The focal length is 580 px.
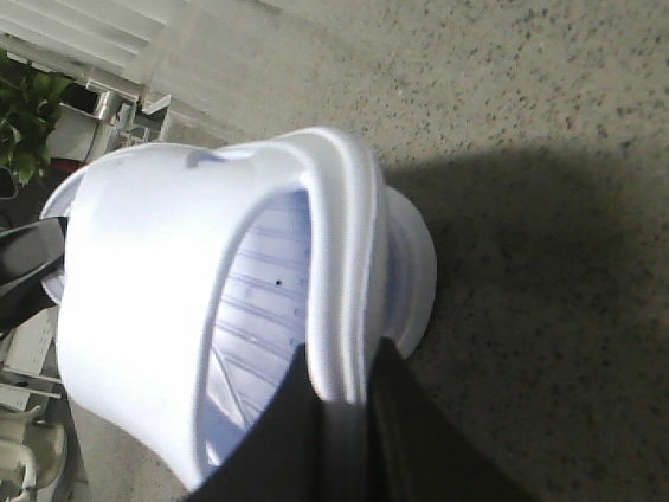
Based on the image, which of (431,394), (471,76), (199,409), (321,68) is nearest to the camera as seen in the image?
(199,409)

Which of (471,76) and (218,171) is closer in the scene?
(218,171)

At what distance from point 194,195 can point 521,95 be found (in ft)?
0.457

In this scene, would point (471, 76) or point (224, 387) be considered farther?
point (471, 76)

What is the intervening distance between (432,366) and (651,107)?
112 mm

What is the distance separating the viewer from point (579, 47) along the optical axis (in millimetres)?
197

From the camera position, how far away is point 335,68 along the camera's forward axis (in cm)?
36.5

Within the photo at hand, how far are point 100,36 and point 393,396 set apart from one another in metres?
1.282

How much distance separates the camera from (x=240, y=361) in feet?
0.535

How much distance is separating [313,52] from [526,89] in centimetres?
22.6

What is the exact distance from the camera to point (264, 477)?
7.2 centimetres

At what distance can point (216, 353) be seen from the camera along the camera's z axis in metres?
0.168

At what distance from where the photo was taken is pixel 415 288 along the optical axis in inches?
7.76

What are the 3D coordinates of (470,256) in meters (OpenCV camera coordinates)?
(0.050, 0.002, 0.213)

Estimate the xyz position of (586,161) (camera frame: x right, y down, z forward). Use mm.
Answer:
(80, -28, 182)

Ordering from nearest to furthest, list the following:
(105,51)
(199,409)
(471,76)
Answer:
(199,409) < (471,76) < (105,51)

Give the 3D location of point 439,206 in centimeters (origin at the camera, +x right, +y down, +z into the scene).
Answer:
(4.3, -1.8, 23.7)

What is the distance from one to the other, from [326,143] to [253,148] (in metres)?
0.023

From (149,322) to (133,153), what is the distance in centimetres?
5.6

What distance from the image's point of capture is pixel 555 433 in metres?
0.165

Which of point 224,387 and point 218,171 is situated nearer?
point 218,171

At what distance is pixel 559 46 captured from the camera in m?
0.205

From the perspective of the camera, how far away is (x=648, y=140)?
0.543 feet
